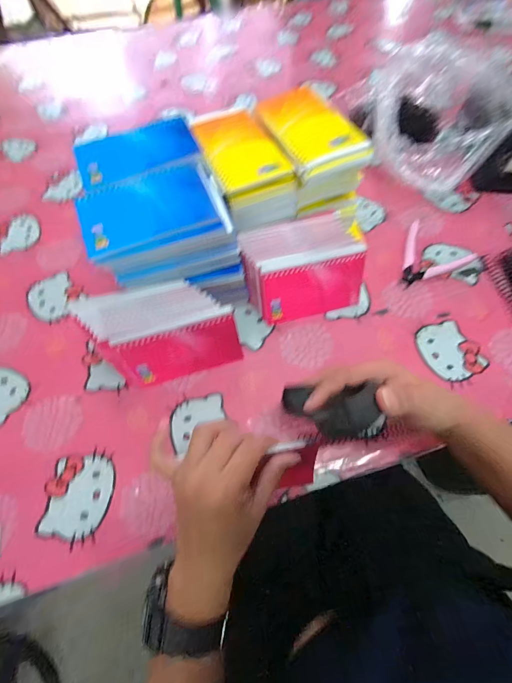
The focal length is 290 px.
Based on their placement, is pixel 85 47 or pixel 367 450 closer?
pixel 367 450

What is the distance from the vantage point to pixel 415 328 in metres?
0.386

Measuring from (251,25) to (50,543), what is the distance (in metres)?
1.217

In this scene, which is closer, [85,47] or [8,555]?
[8,555]

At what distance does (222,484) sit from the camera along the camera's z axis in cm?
20.7

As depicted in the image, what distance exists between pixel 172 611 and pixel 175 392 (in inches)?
7.92

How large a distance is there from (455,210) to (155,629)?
0.635m

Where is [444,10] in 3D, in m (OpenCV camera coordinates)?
(0.529, -0.930, 0.825)

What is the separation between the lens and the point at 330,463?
0.321m

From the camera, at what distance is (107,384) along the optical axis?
1.189ft

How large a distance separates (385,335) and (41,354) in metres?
0.452

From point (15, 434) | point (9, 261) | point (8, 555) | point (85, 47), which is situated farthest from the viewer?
point (85, 47)

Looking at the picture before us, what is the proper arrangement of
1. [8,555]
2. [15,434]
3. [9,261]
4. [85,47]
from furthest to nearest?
[85,47], [9,261], [15,434], [8,555]

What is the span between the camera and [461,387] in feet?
1.159

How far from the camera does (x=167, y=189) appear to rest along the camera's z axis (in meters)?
0.304

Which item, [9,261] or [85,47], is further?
[85,47]

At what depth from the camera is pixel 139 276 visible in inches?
12.14

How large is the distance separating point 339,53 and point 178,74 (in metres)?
0.404

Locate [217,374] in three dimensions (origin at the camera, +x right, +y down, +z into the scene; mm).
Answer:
(-48, 41, 365)

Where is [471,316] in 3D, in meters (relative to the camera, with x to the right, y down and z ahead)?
(0.286, -0.033, 0.389)

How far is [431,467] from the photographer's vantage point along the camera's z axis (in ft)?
1.477

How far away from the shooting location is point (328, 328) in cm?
39.0

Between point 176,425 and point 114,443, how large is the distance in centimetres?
7.2
